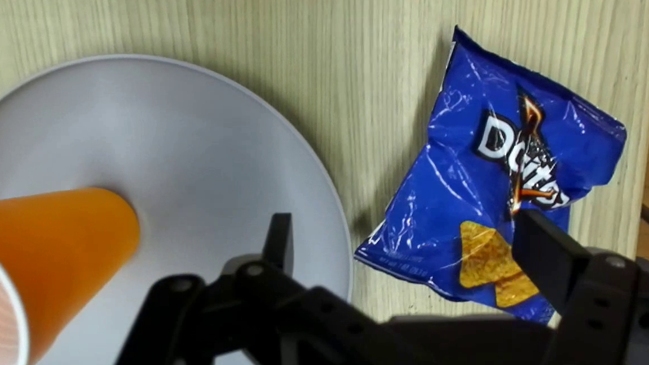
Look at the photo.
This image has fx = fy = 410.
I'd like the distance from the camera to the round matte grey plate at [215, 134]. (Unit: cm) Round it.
~26 centimetres

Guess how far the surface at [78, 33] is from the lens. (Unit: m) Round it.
~0.25 metres

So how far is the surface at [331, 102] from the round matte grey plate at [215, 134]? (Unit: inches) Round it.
~3 inches

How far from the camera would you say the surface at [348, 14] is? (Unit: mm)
~247 millimetres

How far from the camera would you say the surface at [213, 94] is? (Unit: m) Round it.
~0.25 metres

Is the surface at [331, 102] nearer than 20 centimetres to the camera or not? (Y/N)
N

